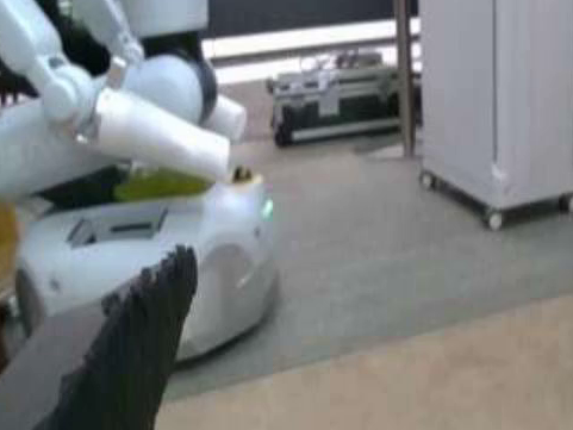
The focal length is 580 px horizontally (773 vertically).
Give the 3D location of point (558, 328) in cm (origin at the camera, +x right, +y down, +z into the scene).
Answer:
(58.8, 18.3, 118.4)

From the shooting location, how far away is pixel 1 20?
1.186 m

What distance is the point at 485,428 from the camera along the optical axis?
94.5 cm

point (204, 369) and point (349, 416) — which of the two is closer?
point (349, 416)

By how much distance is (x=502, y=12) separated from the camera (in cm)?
159.9

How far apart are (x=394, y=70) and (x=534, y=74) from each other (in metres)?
1.736

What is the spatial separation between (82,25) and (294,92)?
5.915ft

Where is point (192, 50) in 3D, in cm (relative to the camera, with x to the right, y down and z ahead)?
(-21.1, -28.4, 143.4)

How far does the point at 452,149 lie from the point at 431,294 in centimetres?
66.8

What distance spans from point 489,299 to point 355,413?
49.9 cm

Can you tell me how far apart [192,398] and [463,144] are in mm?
1149

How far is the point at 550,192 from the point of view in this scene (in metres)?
1.758

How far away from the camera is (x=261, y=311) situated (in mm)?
1406

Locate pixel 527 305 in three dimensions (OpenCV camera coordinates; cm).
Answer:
(56.8, 15.9, 130.6)

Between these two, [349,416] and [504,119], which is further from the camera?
[504,119]

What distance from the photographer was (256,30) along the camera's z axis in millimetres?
5513

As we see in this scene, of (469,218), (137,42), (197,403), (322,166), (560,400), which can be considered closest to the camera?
(560,400)

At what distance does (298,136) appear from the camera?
10.997 ft

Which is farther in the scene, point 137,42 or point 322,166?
point 322,166

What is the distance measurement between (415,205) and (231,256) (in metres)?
0.987

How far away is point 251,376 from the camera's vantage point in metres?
1.235

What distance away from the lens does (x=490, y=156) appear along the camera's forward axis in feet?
5.715

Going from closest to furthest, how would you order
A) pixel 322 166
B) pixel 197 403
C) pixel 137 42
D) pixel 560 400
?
1. pixel 560 400
2. pixel 197 403
3. pixel 137 42
4. pixel 322 166
